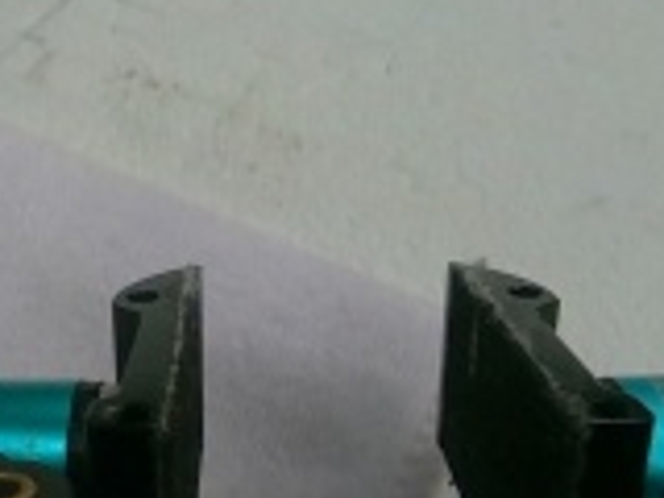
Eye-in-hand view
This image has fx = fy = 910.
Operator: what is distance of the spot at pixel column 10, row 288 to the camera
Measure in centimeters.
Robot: 15.4 cm
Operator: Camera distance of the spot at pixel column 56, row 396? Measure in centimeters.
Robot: 7.9 cm
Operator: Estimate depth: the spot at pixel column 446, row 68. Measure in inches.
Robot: 7.7 in
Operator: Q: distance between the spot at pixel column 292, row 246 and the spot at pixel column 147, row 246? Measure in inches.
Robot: 1.0 in
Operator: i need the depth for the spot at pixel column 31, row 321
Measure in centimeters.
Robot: 15.0 cm
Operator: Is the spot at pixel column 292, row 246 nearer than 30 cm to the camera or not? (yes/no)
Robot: Yes
